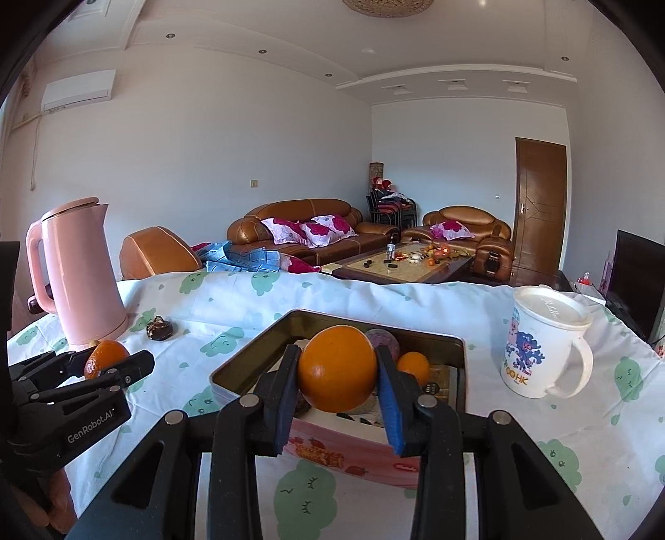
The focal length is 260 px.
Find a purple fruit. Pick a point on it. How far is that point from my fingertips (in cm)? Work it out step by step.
Where the fingertips would meet: at (337, 356), depth ≈ 12.9 cm
Purple fruit: at (377, 336), depth ≈ 23.9 cm
Forward = object depth - fingertip depth = 23.9 - 12.9 = 11.0 cm
Right of the fingertips ≈ 3.9 cm
Down from the fingertips ≈ 1.2 cm
Distance = √(forward² + right² + down²) = √(11.0² + 3.9² + 1.2²) = 11.7 cm
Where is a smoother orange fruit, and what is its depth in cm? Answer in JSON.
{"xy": [338, 368], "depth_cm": 9.9}
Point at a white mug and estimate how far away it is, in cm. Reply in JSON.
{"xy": [548, 323], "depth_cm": 16.3}
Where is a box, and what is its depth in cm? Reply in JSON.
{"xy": [356, 449], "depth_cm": 13.5}
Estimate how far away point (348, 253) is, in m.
2.682
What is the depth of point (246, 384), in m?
0.234
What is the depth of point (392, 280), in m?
1.465
